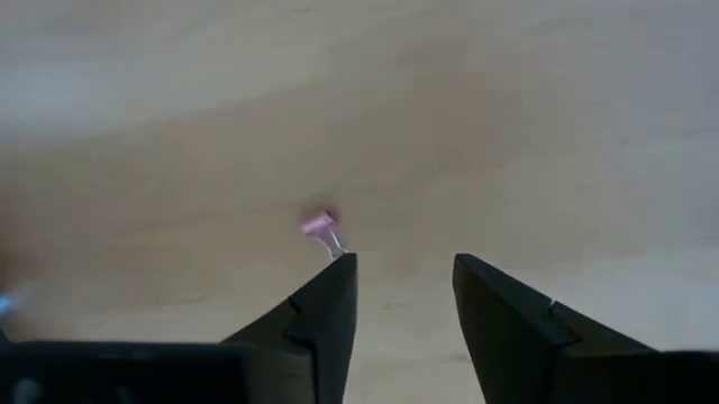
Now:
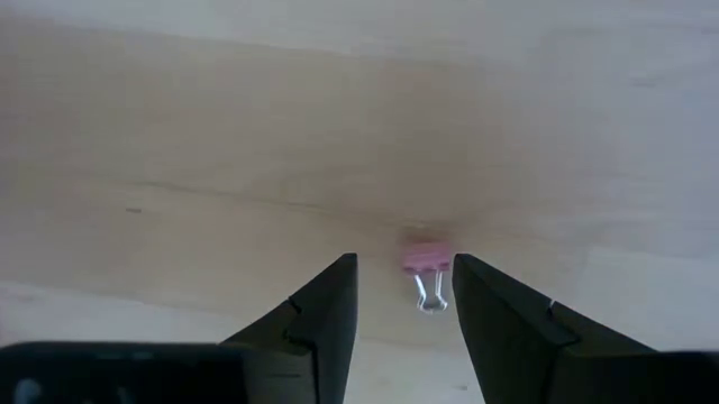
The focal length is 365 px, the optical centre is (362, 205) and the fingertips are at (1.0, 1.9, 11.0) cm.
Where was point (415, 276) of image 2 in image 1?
[316, 238]
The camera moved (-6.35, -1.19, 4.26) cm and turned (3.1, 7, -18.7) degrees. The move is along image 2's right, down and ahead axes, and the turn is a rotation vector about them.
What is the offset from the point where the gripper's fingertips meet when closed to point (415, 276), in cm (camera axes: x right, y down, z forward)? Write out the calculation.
In image 1: (316, 238)
Lens distortion: small
With the camera's turn undone = (316, 238) rotated by (-3.1, -7, 18.7) degrees = (258, 234)
Parallax in x = 258 − 415 = -157 px
Pixels from centre = 258 − 362 = -104 px
Depth = (focal length × move right − pixels from centre × move ahead) ÷ parallax = (365 × (-6.35) − (-104) × 4.26) ÷ (-157) = (-2317.75 − (-443.04)) ÷ (-157) = -1874.71 ÷ (-157) = 11.9 cm
Right of the camera = (x − centre x) × depth ÷ focal length = (415 − 362) × 11.9 ÷ 365 = 1.7 cm
Down from the camera = (y − centre y) × depth ÷ focal length = (276 − 205) × 11.9 ÷ 365 = 2.3 cm
Offset = (right, down, depth) − fingertips = (1.7, 2.3, 11.9) − (1.0, 1.9, 11.0) = (0.7, 0.4, 0.9) cm
Would closing now pinch that exact spot? maybe
